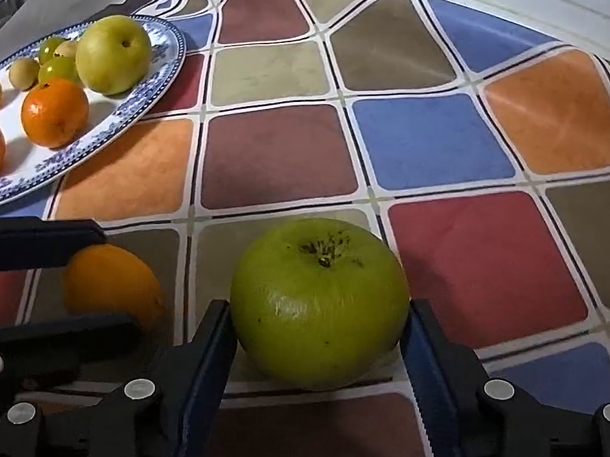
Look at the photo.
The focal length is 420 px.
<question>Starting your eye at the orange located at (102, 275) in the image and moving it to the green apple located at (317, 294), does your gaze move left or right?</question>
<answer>right</answer>
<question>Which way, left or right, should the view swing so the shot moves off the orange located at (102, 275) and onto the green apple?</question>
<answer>right</answer>
